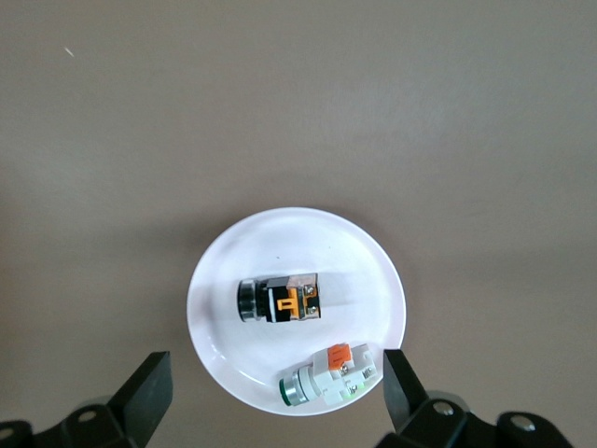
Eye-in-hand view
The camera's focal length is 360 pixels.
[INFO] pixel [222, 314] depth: 12.5 in
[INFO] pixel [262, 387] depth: 12.6 in
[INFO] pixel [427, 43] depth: 11.2 in
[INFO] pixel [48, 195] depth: 12.5 in
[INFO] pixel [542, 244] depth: 11.9 in
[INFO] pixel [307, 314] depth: 11.2 in
